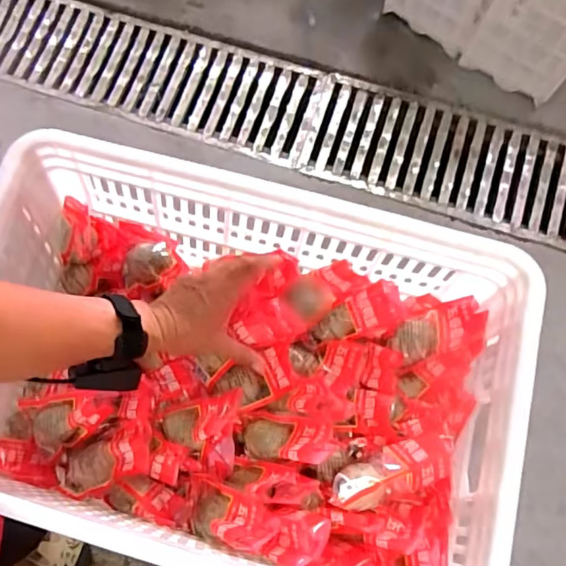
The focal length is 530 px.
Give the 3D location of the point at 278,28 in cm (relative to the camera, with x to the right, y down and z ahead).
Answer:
(-3.6, -72.4, 170.9)

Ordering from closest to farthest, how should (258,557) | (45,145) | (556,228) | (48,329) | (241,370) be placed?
1. (48,329)
2. (258,557)
3. (45,145)
4. (241,370)
5. (556,228)

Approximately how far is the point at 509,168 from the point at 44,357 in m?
1.473

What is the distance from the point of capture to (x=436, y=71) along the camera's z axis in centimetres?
165.4

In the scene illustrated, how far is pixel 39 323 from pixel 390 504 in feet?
1.305

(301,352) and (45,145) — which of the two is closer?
(45,145)

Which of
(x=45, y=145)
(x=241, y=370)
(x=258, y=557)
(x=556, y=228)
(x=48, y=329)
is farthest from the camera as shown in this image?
(x=556, y=228)

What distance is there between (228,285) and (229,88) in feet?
4.018

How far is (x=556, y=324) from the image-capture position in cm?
139.1

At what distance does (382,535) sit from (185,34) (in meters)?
1.552

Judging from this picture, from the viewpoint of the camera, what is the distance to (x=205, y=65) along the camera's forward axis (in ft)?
5.419

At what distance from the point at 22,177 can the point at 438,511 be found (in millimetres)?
530

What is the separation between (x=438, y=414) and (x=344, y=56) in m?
1.359

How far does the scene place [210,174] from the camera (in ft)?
1.747

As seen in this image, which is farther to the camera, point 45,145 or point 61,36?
point 61,36

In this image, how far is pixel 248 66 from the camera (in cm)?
165.0

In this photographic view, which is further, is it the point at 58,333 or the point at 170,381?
the point at 170,381

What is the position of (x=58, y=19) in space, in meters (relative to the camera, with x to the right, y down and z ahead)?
(-0.682, -0.764, 1.633)

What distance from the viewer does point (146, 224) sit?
626mm

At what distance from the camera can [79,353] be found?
0.449m

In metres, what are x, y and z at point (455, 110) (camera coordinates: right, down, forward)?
(0.459, -0.457, 1.661)

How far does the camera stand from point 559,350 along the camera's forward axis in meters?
1.341

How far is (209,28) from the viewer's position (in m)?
1.683
